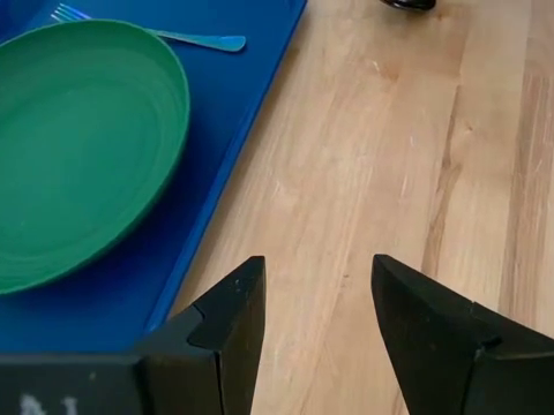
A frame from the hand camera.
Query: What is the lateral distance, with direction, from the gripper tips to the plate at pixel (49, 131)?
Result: left: 22.4 cm
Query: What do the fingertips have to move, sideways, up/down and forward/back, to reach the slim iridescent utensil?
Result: left: 6.5 cm, up: 8.5 cm, forward: 29.8 cm
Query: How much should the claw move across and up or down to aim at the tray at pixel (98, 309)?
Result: left: 14.2 cm, down: 9.9 cm
